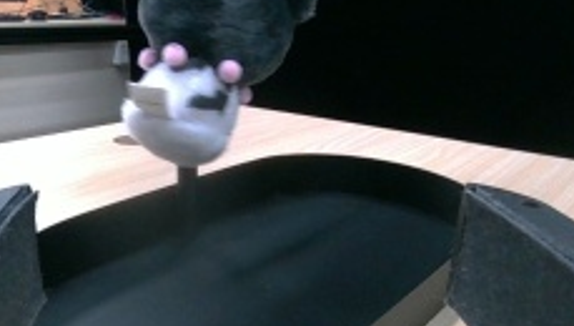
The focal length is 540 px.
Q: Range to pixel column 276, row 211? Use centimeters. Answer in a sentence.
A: Seen from the camera, pixel column 276, row 211 lies at a depth of 37.1 cm.
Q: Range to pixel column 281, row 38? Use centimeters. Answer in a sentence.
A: Seen from the camera, pixel column 281, row 38 lies at a depth of 26.6 cm.
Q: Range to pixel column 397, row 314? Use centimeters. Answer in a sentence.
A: Seen from the camera, pixel column 397, row 314 lies at a depth of 21.3 cm.
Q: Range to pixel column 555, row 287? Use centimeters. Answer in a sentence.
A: Seen from the camera, pixel column 555, row 287 lies at a depth of 7.9 cm.
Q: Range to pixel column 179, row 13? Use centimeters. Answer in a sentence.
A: Seen from the camera, pixel column 179, row 13 lies at a depth of 25.6 cm.
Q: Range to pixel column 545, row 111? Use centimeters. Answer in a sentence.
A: Seen from the camera, pixel column 545, row 111 lies at a depth of 83.4 cm.
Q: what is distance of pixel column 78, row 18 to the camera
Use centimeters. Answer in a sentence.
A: In this image, the depth of pixel column 78, row 18 is roughly 150.6 cm.
